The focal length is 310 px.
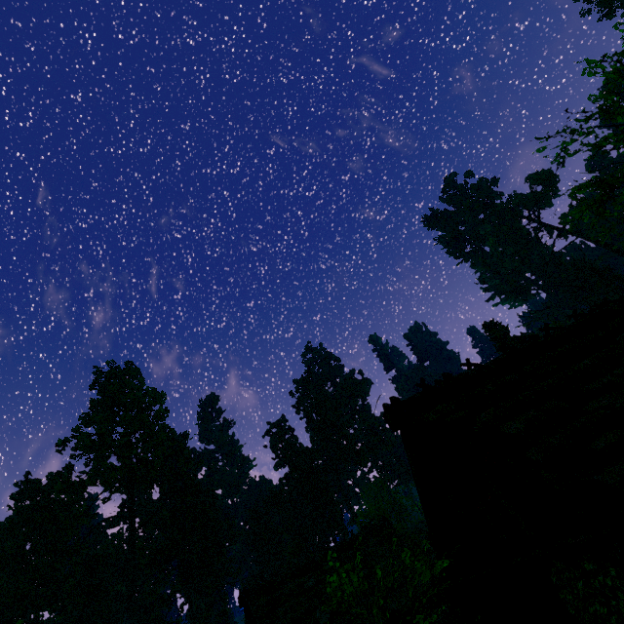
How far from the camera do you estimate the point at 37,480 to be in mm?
51688

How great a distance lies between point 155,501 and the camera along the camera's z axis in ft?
211

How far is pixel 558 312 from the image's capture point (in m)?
73.7

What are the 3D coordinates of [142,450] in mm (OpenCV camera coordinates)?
(-25686, 21097, 47375)

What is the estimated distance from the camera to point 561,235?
215ft

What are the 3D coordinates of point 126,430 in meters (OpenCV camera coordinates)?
(-31.12, 19.85, 52.28)

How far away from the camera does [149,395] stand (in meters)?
58.2

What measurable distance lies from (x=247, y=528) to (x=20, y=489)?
152 feet

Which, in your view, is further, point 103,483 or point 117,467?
point 117,467

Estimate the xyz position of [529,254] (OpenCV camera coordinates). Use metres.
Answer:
(51.20, -13.40, 73.31)

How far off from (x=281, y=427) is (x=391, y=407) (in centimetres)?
6212

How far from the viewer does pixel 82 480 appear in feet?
149

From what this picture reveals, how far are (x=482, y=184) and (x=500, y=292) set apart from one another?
26.7m

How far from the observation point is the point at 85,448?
46938mm

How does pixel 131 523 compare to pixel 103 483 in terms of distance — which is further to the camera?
pixel 131 523

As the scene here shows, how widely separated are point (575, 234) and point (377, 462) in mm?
63077

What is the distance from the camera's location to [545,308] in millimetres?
73625

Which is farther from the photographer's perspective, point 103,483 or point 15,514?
point 15,514

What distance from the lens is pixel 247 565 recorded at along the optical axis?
7125 cm

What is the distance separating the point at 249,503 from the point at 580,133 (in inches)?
3451

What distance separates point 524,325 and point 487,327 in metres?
39.2
